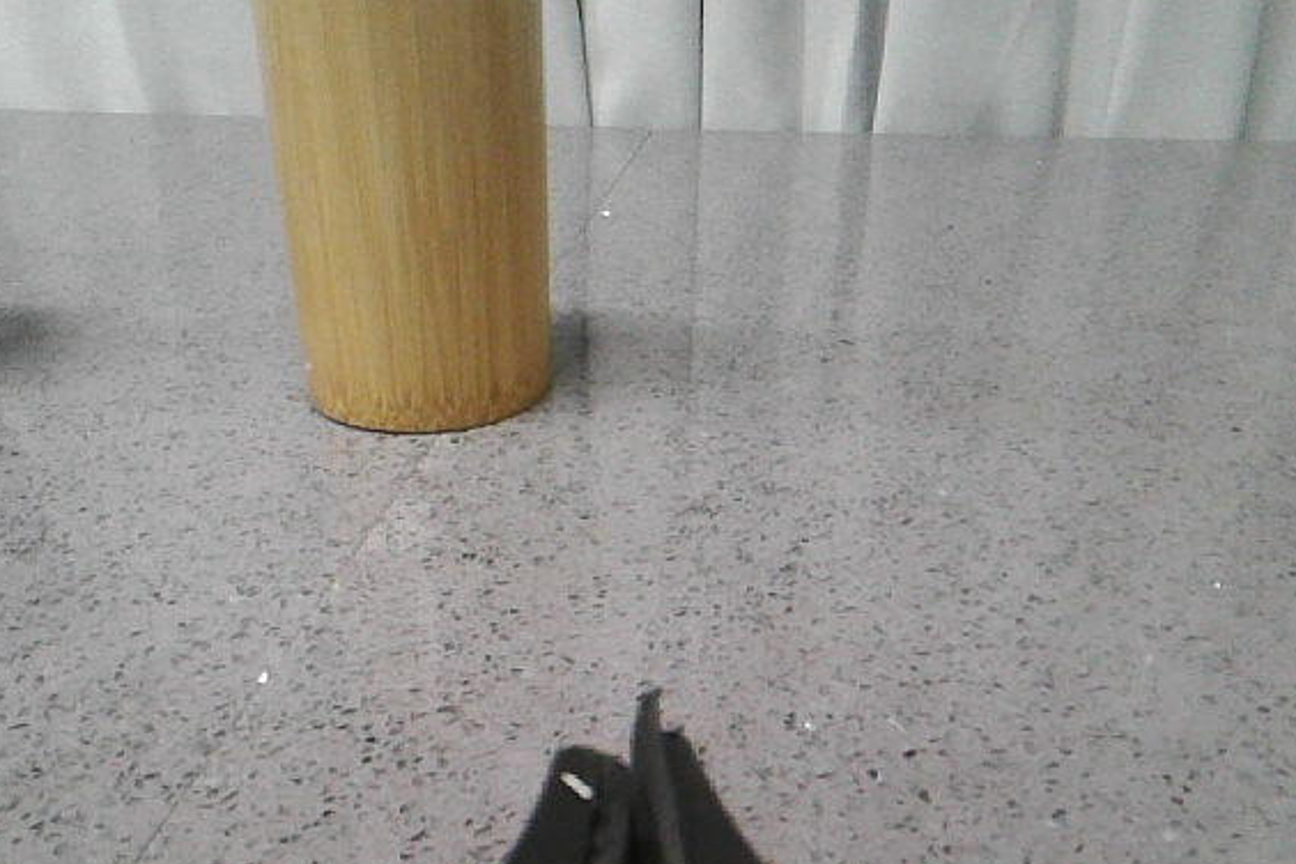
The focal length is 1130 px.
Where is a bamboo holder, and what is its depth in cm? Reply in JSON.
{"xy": [405, 97], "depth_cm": 30.0}
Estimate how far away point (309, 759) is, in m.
0.22
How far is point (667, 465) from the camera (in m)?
0.33
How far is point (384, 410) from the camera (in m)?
0.34
